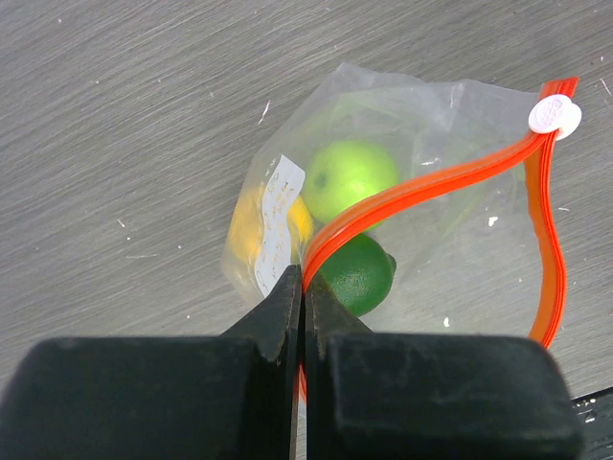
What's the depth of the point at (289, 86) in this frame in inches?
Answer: approx. 14.2 in
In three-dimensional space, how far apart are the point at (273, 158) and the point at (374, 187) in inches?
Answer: approx. 4.5 in
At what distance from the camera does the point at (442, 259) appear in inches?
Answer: approx. 14.2 in
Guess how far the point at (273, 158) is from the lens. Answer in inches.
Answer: approx. 14.4 in
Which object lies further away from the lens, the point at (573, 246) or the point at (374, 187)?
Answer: the point at (573, 246)
